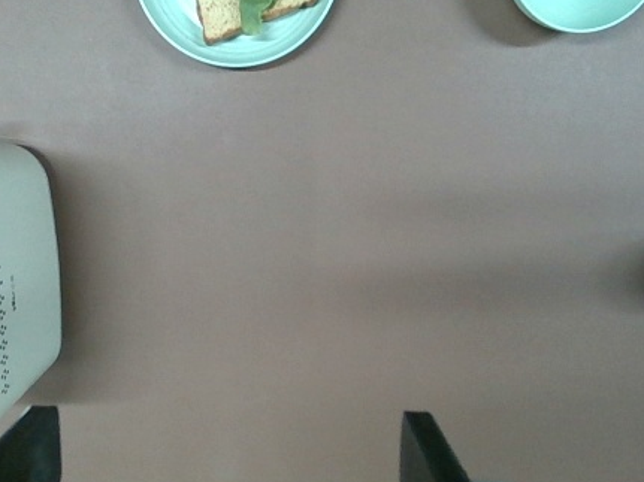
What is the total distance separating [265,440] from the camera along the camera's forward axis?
65.3 centimetres

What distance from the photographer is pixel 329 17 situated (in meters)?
0.567

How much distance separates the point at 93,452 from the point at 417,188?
1.533 feet

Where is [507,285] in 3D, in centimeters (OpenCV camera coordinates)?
(19.4, 4.7, 63.2)

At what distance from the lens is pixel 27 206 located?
0.514 m

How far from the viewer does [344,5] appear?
0.565 meters

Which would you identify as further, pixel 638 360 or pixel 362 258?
pixel 638 360

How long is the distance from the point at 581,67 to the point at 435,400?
0.377 metres

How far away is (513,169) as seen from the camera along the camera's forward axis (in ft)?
1.992

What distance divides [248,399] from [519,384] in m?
0.296

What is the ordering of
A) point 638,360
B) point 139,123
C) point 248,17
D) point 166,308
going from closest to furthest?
point 248,17 → point 139,123 → point 166,308 → point 638,360

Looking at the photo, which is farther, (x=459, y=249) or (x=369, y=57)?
(x=459, y=249)

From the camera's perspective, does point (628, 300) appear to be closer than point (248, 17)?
No

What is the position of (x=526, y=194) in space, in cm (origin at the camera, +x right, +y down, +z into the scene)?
(20.8, -4.8, 61.3)

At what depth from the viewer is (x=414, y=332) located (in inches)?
25.05

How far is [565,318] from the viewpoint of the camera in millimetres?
642

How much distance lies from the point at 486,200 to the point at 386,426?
0.269 m

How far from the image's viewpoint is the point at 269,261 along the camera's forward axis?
612 millimetres

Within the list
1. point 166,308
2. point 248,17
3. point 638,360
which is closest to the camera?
point 248,17

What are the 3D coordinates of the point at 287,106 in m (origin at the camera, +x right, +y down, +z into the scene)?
(-0.035, -0.136, 0.581)

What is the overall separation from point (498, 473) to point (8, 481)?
0.650 meters

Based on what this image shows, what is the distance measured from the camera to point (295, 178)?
1.956 feet

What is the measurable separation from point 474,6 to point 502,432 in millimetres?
453
